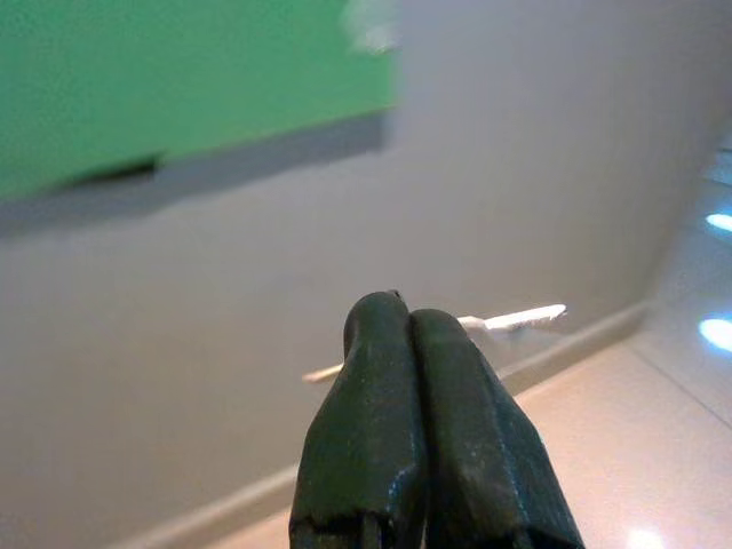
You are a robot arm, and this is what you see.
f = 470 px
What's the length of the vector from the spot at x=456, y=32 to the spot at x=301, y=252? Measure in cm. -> Estimated: 27.7 centimeters.
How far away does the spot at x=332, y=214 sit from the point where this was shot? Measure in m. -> 0.515 meters, roughly.
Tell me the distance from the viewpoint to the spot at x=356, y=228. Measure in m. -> Maybe 0.543 meters.
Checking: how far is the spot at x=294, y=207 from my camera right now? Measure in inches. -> Close to 19.2 inches.
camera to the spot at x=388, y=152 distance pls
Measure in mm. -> 498 millimeters or so.
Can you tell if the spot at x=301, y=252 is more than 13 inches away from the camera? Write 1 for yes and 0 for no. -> 1
